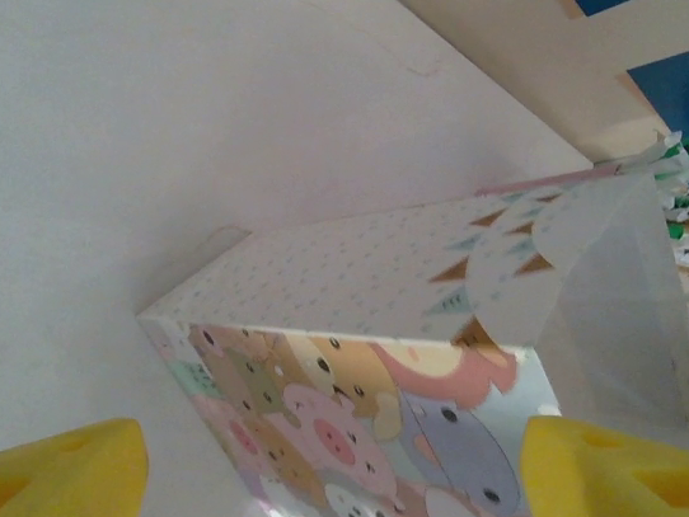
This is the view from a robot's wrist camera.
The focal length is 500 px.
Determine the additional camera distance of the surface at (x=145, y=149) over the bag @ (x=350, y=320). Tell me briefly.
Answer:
Around 159mm deeper.
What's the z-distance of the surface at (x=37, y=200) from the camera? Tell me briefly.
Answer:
Somewhere near 279mm.
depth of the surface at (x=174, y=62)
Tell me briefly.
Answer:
About 345mm from the camera.
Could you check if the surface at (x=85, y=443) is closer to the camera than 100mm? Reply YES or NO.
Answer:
YES
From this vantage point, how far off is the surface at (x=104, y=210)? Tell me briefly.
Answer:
Close to 305mm.
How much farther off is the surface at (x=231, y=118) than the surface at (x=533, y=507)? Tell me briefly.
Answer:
Close to 283mm.
